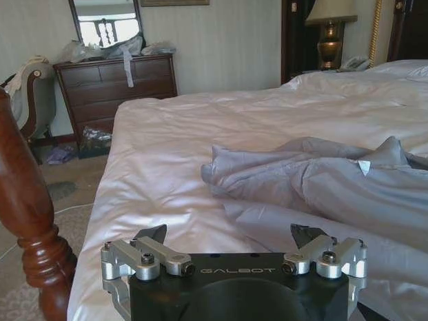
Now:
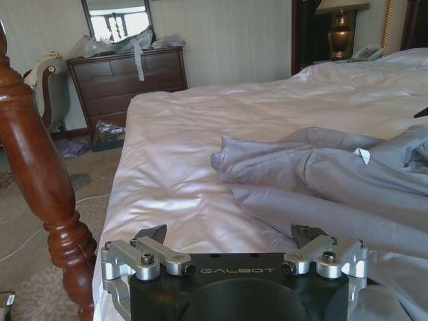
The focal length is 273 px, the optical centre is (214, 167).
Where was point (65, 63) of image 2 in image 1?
[52, 67]
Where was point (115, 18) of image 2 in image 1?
[105, 24]
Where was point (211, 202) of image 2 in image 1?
[201, 219]
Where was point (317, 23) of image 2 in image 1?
[306, 33]
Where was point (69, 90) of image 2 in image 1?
[56, 95]
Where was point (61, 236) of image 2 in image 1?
[37, 253]
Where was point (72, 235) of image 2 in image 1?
[49, 252]
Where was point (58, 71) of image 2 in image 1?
[45, 76]
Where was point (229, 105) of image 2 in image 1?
[220, 113]
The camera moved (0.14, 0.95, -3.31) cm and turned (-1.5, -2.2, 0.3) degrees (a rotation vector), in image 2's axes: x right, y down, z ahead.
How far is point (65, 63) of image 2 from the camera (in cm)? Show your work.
Same point in image 1: (52, 67)
Lens distortion: small
Corrected for the turn = (52, 67) rotated by (1.5, 2.2, -0.3) degrees = (64, 62)
Shift in x = 64 - 65 = -1 px, too small to triangulate
Depth: about 268.6 cm
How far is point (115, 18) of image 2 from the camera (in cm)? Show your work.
Same point in image 1: (105, 24)
Lens distortion: small
Corrected for the turn = (105, 24) rotated by (1.5, 2.2, -0.3) degrees = (115, 17)
Shift in y = 17 - 18 = -1 px, too small to triangulate
Depth: about 302.7 cm
